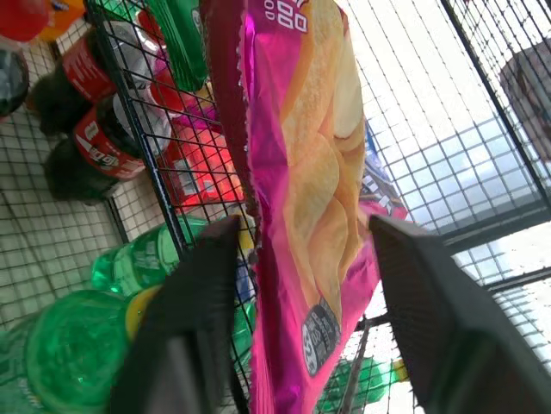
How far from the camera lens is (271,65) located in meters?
0.095

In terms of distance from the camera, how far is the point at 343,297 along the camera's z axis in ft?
0.424

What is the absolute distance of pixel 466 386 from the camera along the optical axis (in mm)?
71

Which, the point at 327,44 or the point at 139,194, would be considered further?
the point at 139,194

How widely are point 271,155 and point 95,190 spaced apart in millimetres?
279

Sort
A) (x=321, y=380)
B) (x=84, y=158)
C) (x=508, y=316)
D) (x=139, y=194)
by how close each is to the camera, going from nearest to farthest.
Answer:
(x=508, y=316) → (x=321, y=380) → (x=84, y=158) → (x=139, y=194)

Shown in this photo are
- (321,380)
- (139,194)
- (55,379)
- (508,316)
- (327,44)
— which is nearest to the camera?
(508,316)

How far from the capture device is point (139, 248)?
10.50 inches

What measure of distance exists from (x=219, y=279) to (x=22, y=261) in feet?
0.915

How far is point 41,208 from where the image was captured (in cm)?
30.8

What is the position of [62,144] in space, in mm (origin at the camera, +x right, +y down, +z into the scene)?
(-187, -55, 299)

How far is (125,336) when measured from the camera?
0.526 feet

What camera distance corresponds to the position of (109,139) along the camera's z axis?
0.884ft

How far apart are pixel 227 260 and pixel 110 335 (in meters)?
0.112

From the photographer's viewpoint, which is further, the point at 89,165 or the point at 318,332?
the point at 89,165

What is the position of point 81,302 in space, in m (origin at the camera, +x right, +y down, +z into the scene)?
(-0.099, 0.050, 0.174)

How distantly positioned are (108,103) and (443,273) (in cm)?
27.7

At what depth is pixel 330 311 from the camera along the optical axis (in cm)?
11.1

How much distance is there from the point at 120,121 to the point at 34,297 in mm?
158

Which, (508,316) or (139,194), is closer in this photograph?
(508,316)

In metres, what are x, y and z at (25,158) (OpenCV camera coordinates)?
(-0.230, -0.045, 0.311)

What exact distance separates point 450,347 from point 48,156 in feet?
1.213

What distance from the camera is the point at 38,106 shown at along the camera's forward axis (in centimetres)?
31.5
